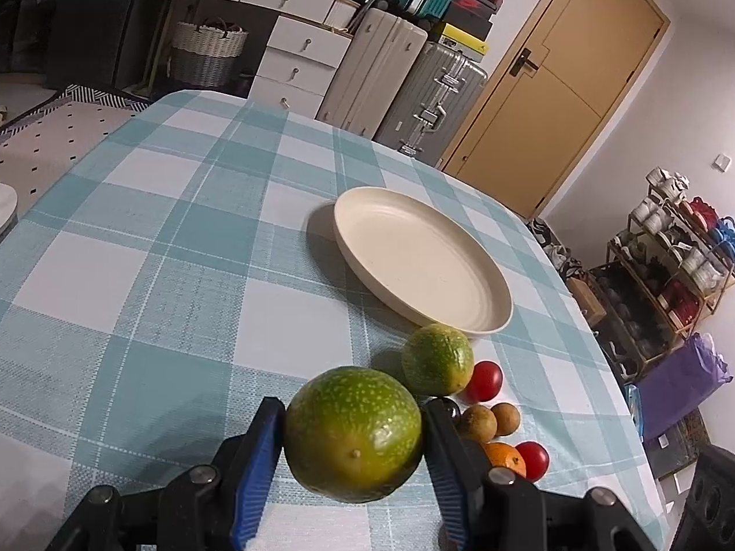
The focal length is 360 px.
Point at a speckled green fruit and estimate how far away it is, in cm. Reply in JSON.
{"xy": [353, 426], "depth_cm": 10.1}
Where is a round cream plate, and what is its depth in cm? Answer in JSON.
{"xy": [420, 264], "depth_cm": 34.4}
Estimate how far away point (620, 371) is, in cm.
134.4
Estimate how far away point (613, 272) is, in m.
1.541
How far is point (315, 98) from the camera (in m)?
1.401
